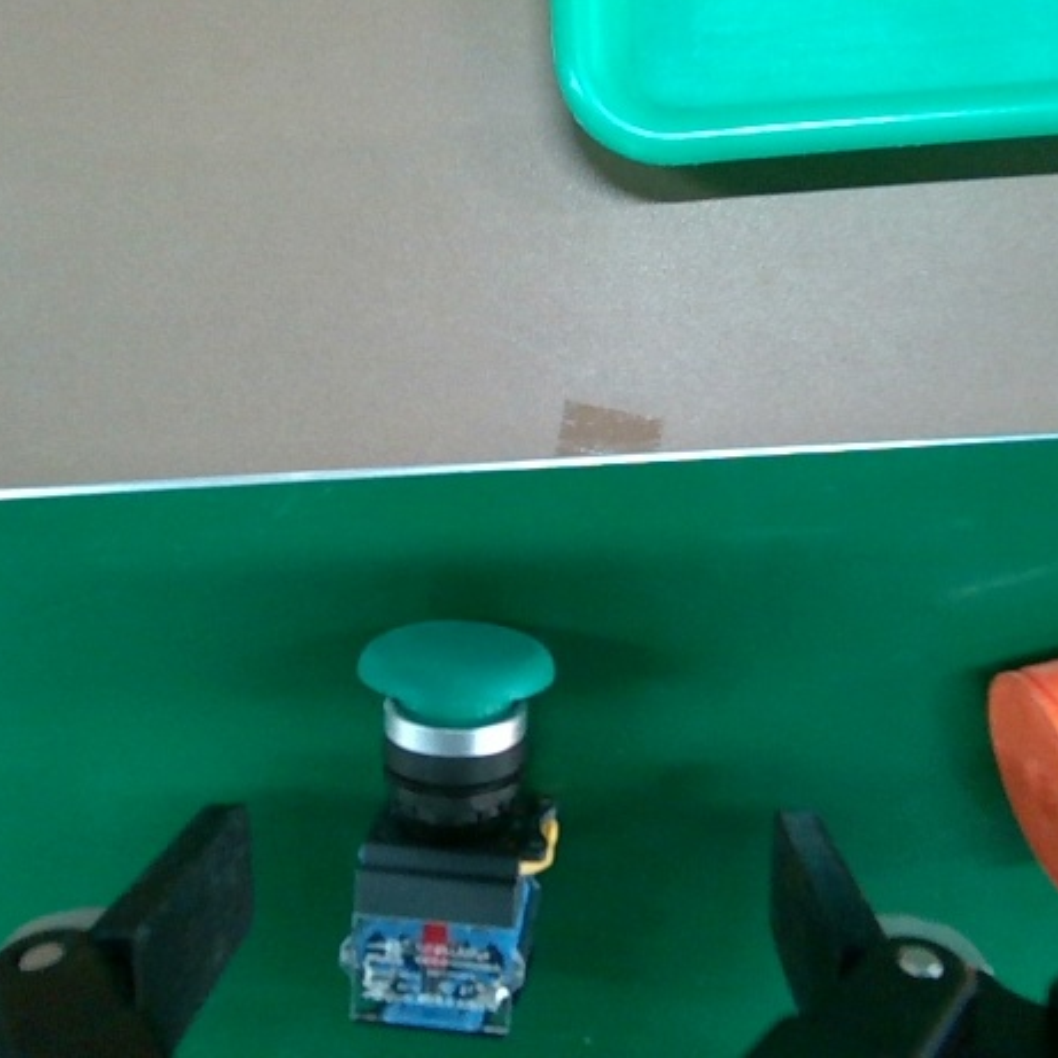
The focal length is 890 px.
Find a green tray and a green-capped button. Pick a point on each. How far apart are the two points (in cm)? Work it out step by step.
Green tray: at (691, 58), depth ≈ 24.7 cm
Green-capped button: at (450, 673), depth ≈ 17.9 cm
Gap in the image plane ≈ 16.9 cm
Depth gap = 24.7 - 17.9 = 6.8 cm
Total distance = √(gap in the image plane² + depth gap²) = √(16.9² + 6.8²) = 18.2 cm
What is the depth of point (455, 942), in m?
0.171
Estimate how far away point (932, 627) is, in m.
0.188
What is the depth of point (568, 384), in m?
0.258
